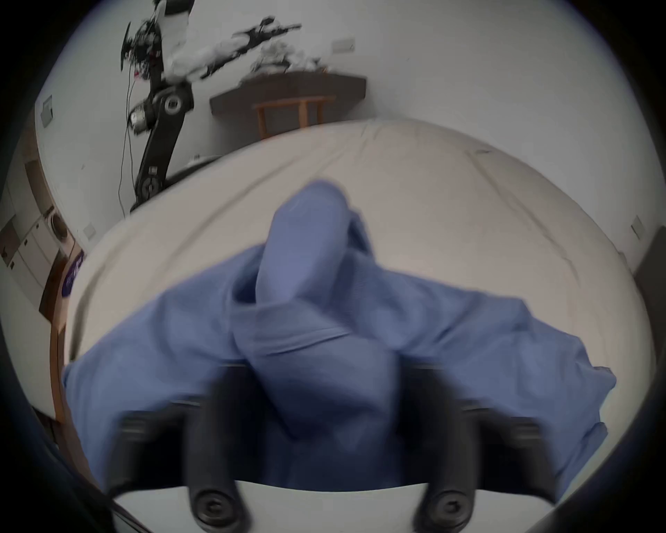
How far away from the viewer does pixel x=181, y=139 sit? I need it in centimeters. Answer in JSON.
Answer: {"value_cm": 94.2}
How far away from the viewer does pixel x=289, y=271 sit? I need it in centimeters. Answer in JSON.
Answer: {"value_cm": 12.7}
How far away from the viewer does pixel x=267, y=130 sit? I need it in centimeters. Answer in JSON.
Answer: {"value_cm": 98.2}
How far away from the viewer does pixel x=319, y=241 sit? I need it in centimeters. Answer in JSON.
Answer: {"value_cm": 13.4}
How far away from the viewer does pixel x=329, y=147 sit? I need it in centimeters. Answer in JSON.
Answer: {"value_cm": 36.3}
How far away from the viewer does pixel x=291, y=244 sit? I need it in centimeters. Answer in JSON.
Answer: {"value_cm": 13.5}
